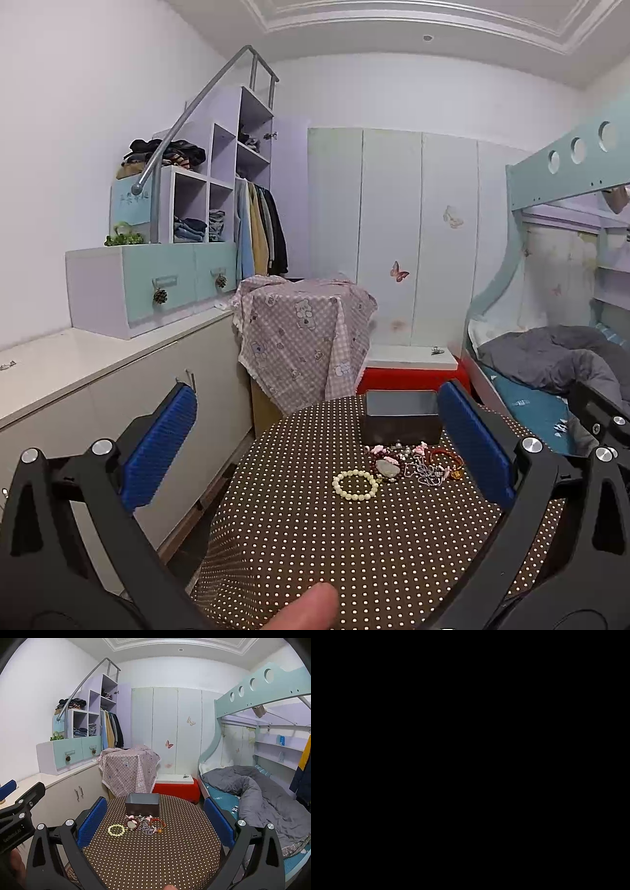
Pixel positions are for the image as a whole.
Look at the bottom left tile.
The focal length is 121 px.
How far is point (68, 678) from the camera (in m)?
0.94
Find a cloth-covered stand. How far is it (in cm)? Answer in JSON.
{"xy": [128, 769], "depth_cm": 126.8}
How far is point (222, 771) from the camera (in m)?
1.51
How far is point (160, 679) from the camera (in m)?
1.63
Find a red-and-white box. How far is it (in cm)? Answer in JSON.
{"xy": [176, 785], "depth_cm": 165.5}
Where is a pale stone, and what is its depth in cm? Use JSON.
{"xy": [131, 824], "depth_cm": 41.8}
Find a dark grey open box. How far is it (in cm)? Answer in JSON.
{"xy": [142, 804], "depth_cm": 46.7}
